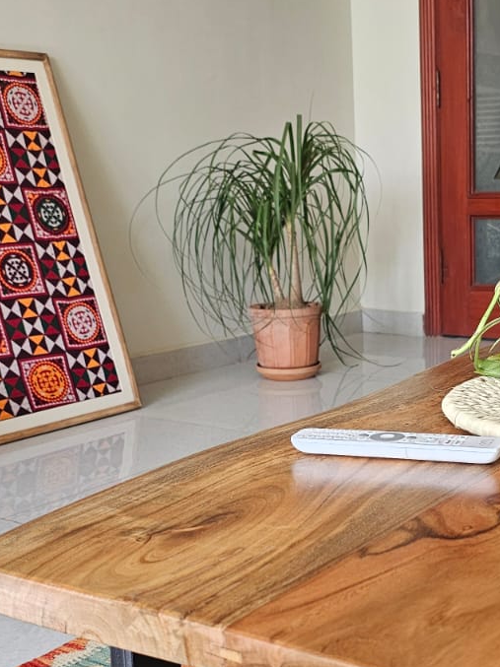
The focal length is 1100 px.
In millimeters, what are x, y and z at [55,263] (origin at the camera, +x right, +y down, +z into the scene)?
(-553, -196, 3251)

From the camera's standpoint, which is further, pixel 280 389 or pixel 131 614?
pixel 280 389

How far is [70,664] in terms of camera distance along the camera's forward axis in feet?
5.30

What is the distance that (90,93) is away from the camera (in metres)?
3.54

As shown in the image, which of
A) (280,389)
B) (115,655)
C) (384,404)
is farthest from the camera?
(280,389)

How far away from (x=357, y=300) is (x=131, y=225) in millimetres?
1292

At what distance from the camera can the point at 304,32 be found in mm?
4332

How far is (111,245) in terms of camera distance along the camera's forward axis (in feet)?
11.9

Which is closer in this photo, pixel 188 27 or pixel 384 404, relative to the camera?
pixel 384 404

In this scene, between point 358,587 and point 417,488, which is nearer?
point 358,587

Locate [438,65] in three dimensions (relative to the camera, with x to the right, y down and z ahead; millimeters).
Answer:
(736, -1038, 4297)

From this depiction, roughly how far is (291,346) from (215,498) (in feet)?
9.03

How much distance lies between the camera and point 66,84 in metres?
3.47

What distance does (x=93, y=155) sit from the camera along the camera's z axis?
11.7 feet

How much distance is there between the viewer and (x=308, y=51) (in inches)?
171

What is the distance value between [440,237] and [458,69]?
2.12 feet

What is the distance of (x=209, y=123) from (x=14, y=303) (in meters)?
1.18

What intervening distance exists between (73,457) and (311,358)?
44.7 inches

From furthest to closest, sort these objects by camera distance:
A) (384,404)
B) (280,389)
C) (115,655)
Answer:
1. (280,389)
2. (384,404)
3. (115,655)

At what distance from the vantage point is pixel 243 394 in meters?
3.49

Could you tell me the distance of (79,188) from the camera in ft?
11.1

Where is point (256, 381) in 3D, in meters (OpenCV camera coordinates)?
(0.03, 0.17, 3.71)

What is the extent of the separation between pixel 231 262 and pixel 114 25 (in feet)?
3.01
